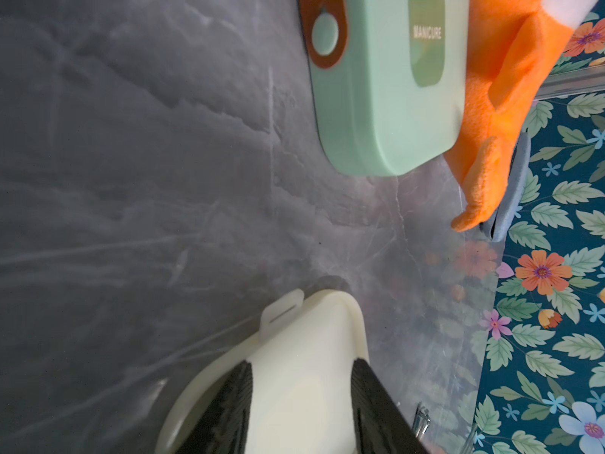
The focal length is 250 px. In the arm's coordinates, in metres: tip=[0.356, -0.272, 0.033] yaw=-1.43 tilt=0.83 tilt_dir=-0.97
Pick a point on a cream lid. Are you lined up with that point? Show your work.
Cream lid: pixel (307, 334)
Spot straight below the gripper: (278, 351)
Offset right in the picture ≈ 0.018 m
Offset up in the picture ≈ 0.000 m
Picture right, in the arm's axes = (cos(yaw), sin(yaw)) = (cos(-1.43), sin(-1.43)) = (0.140, -0.990)
Picture up, in the arm's axes = (-sin(yaw), cos(yaw)) = (0.990, 0.140)
Move = offset right * picture right + offset up * picture up = 0.018 * (0.140, -0.990) + 0.000 * (0.990, 0.140) = (0.003, -0.018) m
Target = tip + move = (0.356, -0.272) + (0.003, -0.018) = (0.359, -0.290) m
Length of the move = sqrt(0.003^2 + (-0.018)^2) = 0.018 m
Lined up (within 0.02 m)? 0.018 < 0.02, so yes
